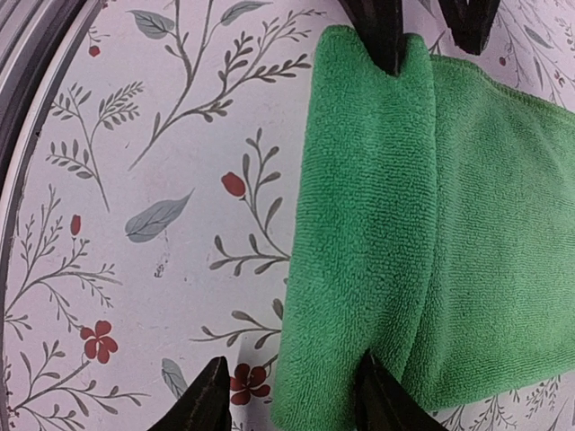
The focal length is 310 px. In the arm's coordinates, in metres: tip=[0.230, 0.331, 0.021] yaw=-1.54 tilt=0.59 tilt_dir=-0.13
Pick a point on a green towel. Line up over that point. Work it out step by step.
Green towel: pixel (473, 197)
Where the gripper would land: (292, 369)
Error right in the picture ≈ 0.078 m
Error up in the picture ≈ 0.059 m
Picture right, in the arm's axes = (cos(yaw), sin(yaw)) = (cos(-1.54), sin(-1.54)) = (0.031, -1.000)
Picture up, in the arm's axes = (-sin(yaw), cos(yaw)) = (1.000, 0.031)
Move = error right · picture right + error up · picture up = 0.078 · (0.031, -1.000) + 0.059 · (1.000, 0.031) = (0.061, -0.076) m
Target = tip + move = (0.230, 0.331) + (0.061, -0.076) = (0.291, 0.255) m
Distance to move = √(0.061² + (-0.076)²) = 0.097 m
Lined up before moving (within 0.02 m)? 0.097 ≥ 0.02, so no
